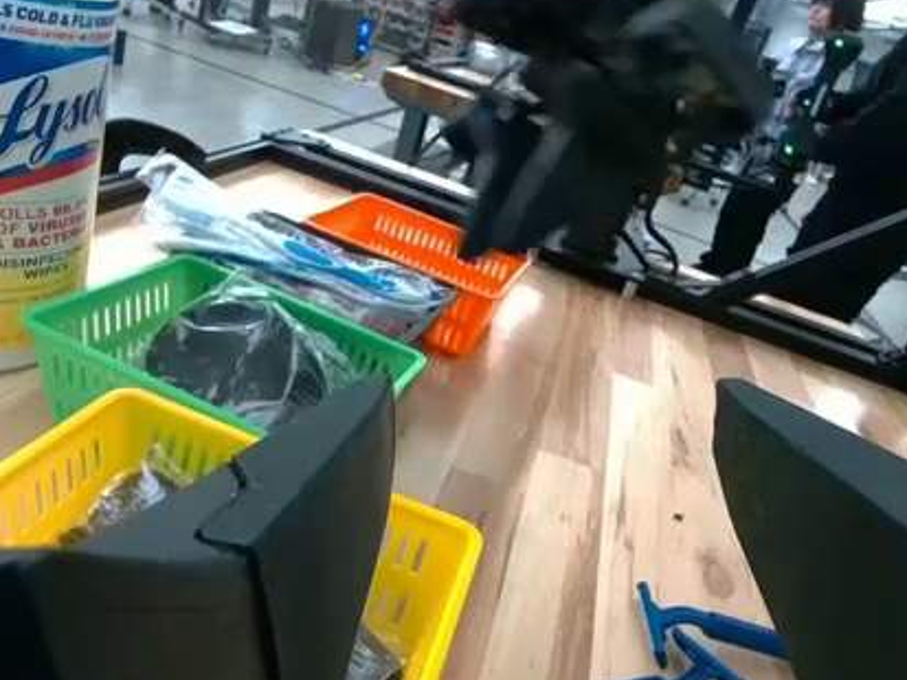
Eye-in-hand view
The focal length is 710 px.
In the tool frame, the yellow tray at 25,501 is offset from the fingertips by 17cm left, 9cm down and 10cm forward.
The sideways correction needed to align the end effector with the green tray at 93,369 is 18cm left.
The approach depth from the fingertips to the green tray at 93,369 is about 17cm.
